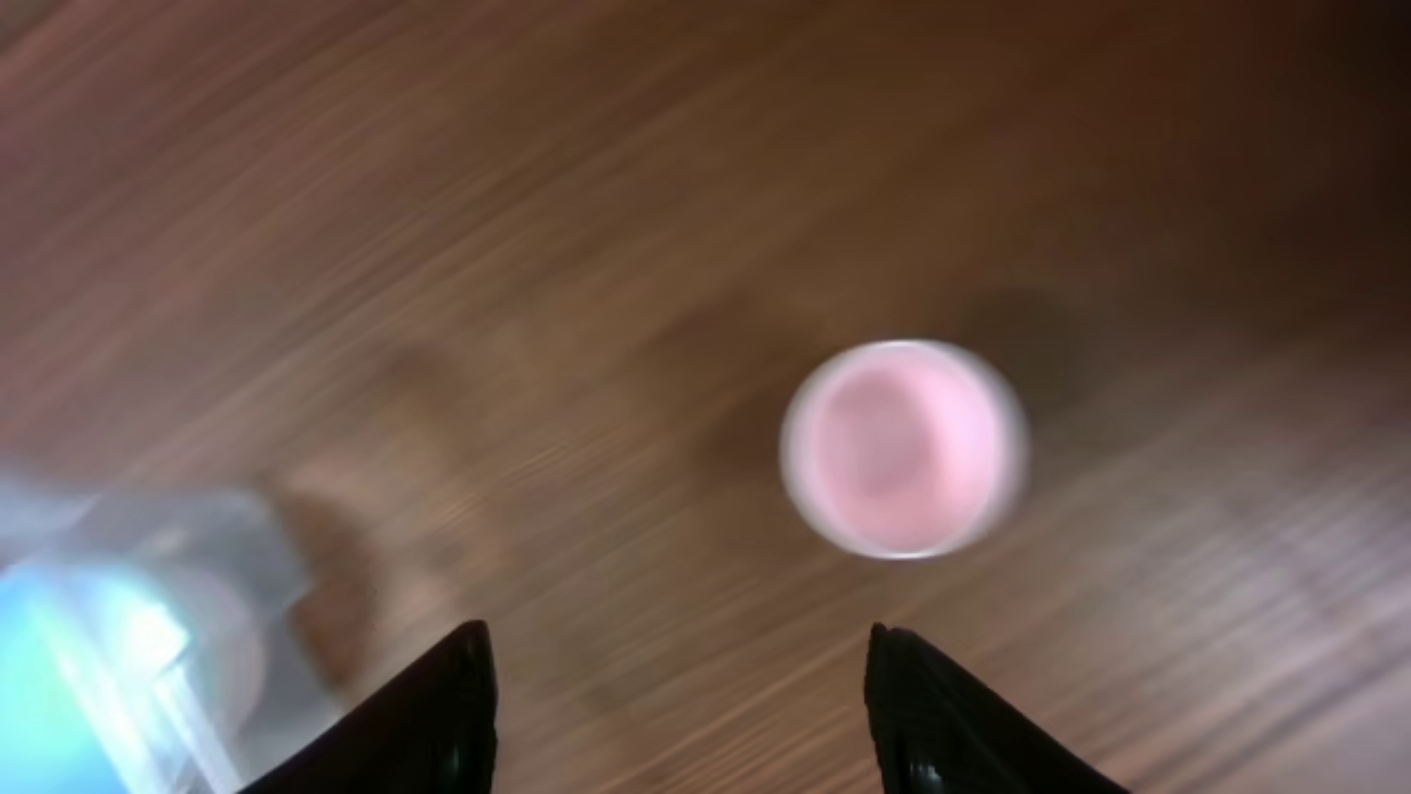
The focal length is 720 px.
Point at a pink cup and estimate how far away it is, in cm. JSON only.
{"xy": [905, 444], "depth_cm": 29.1}
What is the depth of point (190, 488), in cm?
36.7
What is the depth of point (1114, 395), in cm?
32.6
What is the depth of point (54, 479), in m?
0.374
